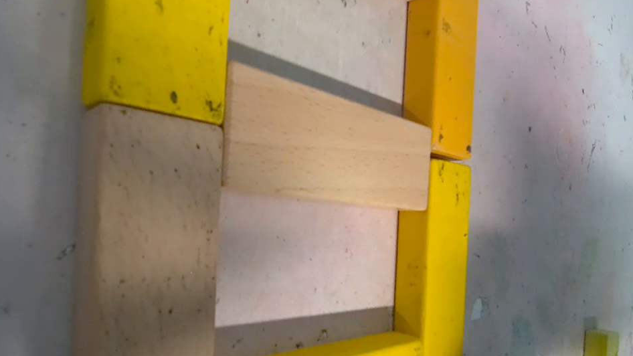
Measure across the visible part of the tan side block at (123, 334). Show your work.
True size: about 3.1 cm
Edges: (71, 333), (213, 338)
Apparent size = sqrt((213 - 71)^2 + (338 - 333)^2) = 142 px
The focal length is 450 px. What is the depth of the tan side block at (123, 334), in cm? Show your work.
Distance = focal length * true size / apparent size = 450 * 3.1 / 142 = 9.8 cm
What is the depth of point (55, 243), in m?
0.098
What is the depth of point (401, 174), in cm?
15.5
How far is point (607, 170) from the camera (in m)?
0.356
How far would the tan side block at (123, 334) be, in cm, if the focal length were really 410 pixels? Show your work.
Distance = focal length * true size / apparent size = 410 * 3.1 / 142 = 9.0 cm
